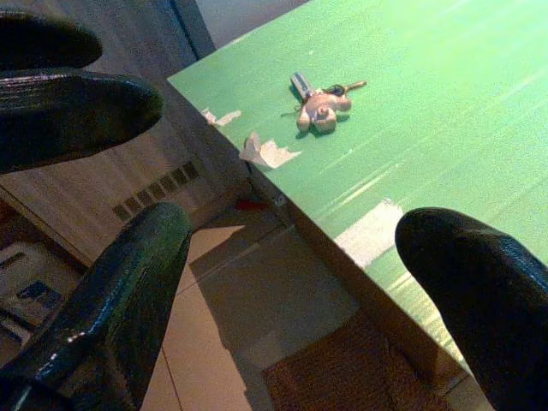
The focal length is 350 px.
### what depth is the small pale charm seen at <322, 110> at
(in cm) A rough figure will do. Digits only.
33

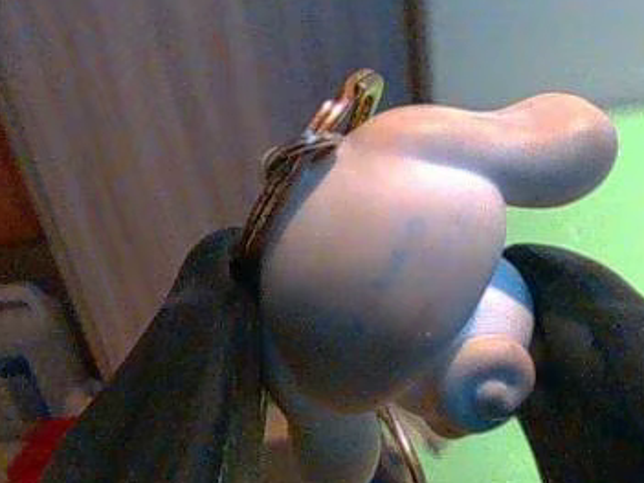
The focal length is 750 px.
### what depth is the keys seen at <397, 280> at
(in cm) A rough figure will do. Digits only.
8

